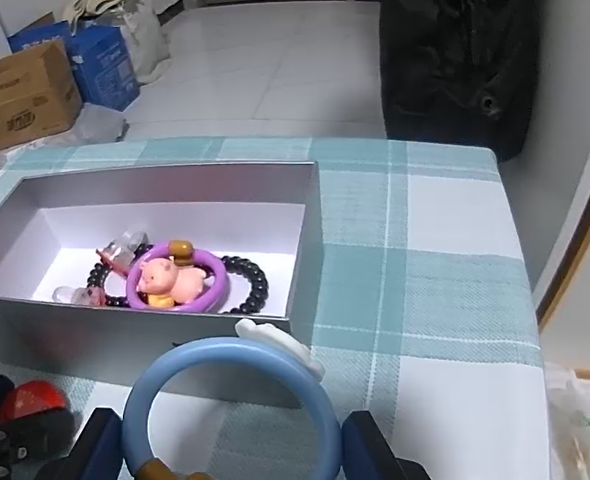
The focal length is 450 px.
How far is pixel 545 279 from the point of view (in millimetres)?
395

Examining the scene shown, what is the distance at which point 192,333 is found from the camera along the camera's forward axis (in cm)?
15.7

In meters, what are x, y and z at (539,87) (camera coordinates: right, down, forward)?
(0.261, -0.167, 0.409)

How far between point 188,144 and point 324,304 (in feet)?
0.668

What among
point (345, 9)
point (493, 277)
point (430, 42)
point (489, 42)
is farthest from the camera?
point (345, 9)

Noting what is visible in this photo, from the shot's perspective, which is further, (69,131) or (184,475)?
(69,131)

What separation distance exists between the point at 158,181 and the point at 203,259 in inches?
1.92

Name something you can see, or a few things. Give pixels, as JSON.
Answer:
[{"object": "blue bracelet", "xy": [230, 432]}]

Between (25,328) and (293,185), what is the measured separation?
147 mm

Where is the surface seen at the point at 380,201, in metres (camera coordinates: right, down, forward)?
(0.055, -0.025, 0.287)

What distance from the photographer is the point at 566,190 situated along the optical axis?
34.7 cm

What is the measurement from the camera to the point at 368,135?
1153 millimetres

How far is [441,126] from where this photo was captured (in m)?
0.452

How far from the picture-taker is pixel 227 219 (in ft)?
0.803

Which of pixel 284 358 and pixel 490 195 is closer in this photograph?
pixel 284 358

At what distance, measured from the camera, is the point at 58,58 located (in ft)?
3.378

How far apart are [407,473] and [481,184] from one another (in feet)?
0.824

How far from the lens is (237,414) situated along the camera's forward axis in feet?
0.610
